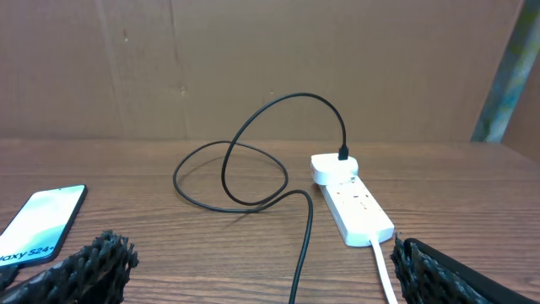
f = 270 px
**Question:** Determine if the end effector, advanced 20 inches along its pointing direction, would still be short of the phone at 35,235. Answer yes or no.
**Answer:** No

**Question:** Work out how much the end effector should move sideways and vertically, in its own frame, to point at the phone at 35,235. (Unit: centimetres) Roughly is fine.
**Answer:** Move 29 centimetres left and 17 centimetres down.

